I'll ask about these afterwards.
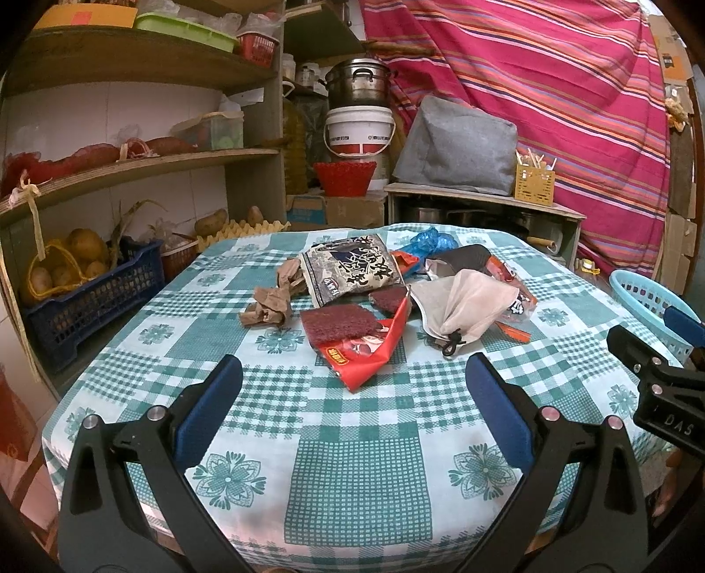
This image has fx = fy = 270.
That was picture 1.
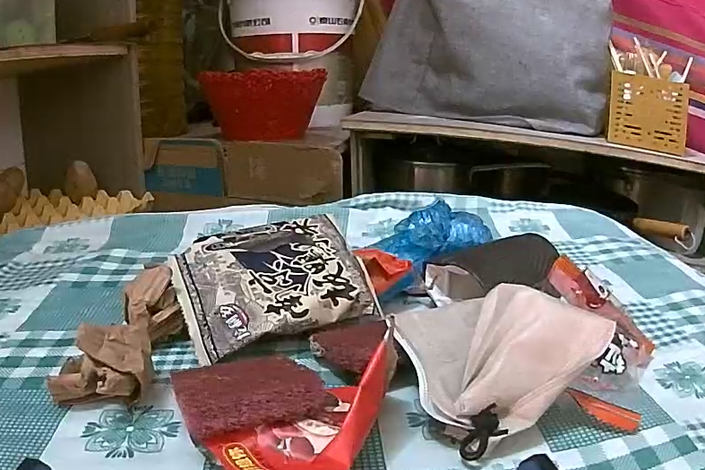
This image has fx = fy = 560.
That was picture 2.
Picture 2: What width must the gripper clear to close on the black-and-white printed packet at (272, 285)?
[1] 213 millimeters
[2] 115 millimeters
[2]

